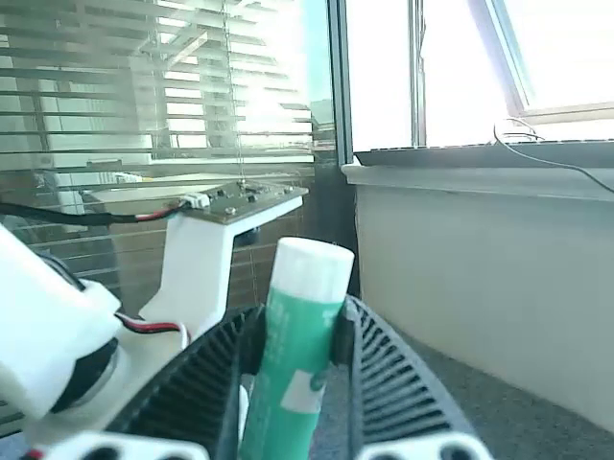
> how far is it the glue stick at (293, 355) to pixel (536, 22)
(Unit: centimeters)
It comes to 85 cm.
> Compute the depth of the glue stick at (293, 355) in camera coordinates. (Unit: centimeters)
12 cm.
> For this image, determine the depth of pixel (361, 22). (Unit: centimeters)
70 cm from the camera.
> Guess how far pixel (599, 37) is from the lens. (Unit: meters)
Estimated at 0.69 m.
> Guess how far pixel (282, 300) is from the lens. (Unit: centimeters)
That's 12 cm.
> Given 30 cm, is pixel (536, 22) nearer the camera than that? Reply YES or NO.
NO.
